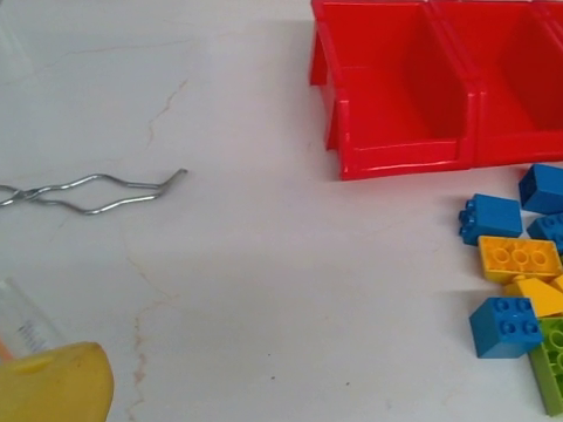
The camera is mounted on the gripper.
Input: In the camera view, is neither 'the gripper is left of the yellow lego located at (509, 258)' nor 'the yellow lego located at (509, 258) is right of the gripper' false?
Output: Yes.
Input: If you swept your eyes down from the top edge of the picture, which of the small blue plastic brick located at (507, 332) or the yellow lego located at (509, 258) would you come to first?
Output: The yellow lego.
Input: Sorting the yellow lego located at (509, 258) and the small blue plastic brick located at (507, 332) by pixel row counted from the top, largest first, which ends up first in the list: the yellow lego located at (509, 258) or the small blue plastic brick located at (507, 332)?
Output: The small blue plastic brick.
